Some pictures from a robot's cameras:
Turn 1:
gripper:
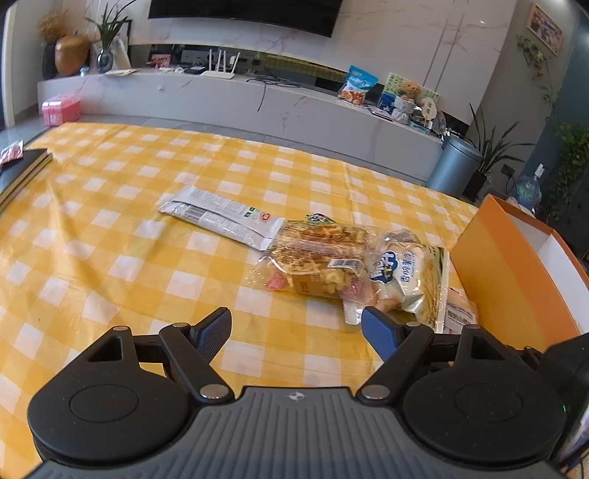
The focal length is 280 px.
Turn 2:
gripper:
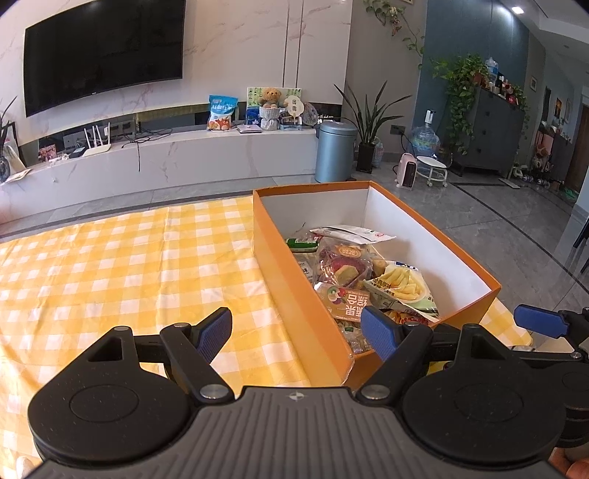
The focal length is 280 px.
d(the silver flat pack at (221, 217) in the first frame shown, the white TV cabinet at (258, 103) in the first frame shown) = 137.2 cm
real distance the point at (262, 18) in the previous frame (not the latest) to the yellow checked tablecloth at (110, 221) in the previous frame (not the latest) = 158.0 cm
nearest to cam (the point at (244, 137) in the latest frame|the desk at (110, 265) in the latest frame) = The desk at (110, 265) in the latest frame
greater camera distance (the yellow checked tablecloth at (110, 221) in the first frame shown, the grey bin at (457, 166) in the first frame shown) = The grey bin
